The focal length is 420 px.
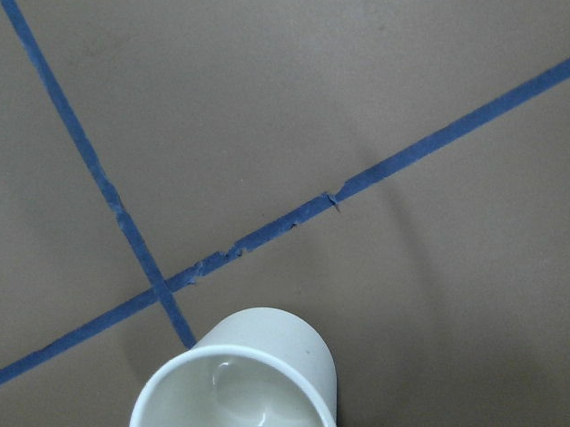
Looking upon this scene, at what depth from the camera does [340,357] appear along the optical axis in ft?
0.853

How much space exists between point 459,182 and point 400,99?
0.199 feet

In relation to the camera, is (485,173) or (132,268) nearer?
(485,173)

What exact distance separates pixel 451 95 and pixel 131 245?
0.727 ft

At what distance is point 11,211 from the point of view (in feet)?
0.953

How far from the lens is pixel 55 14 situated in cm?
28.1

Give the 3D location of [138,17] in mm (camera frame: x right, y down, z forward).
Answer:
(-95, -127, 273)

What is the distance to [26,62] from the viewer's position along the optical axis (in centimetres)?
28.6

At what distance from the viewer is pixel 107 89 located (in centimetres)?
27.8

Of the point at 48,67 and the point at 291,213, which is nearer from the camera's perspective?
the point at 291,213

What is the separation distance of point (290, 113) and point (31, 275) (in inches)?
8.23

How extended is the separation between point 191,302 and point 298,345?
0.092m

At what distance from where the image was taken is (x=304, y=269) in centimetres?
26.2

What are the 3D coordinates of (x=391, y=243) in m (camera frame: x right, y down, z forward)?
(0.065, 0.018, 0.254)

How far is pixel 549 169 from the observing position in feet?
0.786

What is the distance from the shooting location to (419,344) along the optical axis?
0.830 ft

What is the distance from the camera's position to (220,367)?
0.860 ft

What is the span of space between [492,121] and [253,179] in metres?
0.146

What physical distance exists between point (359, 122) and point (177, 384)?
0.178 metres

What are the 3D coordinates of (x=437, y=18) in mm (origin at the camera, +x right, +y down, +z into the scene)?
(89, -115, 246)

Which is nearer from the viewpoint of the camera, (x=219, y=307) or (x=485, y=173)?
(x=485, y=173)
